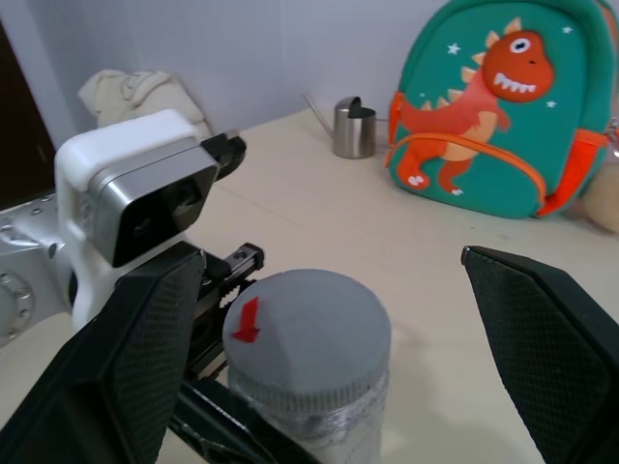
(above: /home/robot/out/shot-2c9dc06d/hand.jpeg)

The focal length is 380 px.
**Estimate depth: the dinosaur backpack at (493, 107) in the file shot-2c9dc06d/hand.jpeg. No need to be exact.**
449 mm

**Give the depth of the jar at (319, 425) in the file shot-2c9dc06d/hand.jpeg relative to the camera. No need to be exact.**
115 mm

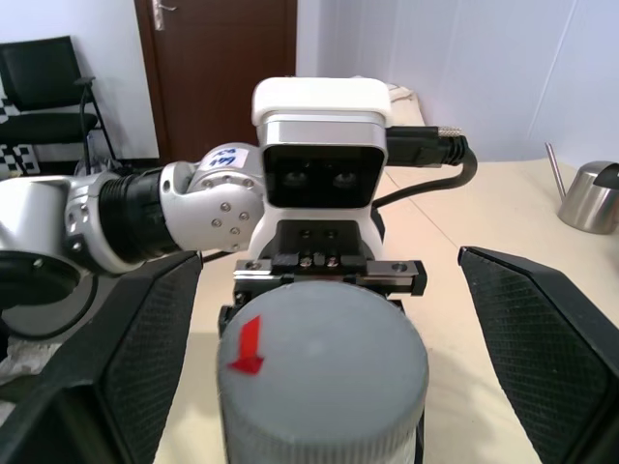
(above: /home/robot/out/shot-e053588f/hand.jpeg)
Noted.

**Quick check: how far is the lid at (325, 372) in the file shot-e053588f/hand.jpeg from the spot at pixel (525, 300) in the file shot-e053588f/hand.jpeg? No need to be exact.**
42 mm

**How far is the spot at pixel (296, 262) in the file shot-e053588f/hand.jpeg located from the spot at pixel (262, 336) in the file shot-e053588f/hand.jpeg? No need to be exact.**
60 mm

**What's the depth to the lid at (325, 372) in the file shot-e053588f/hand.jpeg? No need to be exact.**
74 mm

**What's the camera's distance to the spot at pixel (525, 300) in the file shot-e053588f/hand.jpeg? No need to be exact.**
74 mm

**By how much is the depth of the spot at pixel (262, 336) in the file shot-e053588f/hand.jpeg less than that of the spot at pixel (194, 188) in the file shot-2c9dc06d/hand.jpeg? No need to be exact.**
50 mm

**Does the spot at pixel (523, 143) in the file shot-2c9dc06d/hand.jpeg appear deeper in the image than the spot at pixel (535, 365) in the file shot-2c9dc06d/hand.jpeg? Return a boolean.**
true

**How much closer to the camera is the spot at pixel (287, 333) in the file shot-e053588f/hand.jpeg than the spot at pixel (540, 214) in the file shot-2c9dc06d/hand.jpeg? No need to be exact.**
384 mm

